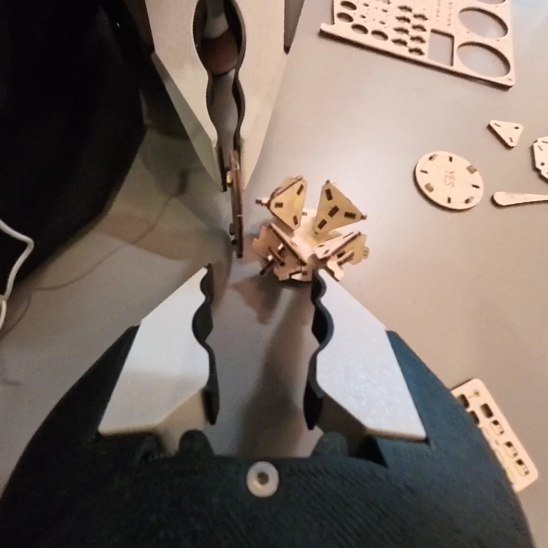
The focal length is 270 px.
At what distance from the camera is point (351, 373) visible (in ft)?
0.244

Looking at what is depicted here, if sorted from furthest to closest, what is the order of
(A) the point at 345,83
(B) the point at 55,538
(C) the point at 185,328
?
(A) the point at 345,83 → (C) the point at 185,328 → (B) the point at 55,538

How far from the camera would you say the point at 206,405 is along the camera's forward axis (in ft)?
0.224

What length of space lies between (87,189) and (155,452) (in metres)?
0.163

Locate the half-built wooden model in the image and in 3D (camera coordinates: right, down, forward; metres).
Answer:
(308, 235), at (0.018, -0.020, 0.151)

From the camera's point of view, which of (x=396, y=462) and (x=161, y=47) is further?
(x=161, y=47)

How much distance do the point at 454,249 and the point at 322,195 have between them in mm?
113

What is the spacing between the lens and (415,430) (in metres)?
0.060

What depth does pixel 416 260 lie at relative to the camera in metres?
0.187

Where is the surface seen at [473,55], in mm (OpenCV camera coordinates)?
(192, -210, 288)

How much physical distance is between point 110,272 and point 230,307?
74 mm

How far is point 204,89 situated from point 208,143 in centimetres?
2.3

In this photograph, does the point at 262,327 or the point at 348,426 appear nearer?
the point at 348,426

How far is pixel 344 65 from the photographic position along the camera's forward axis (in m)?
0.258

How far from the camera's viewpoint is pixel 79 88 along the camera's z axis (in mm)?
166

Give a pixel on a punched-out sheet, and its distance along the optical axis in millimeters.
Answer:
(464, 23), 308 millimeters

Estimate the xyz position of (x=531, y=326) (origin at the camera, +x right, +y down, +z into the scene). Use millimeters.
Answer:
(165, 36, 178)

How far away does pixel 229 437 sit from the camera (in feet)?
0.427

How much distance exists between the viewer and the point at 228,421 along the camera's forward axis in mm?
133
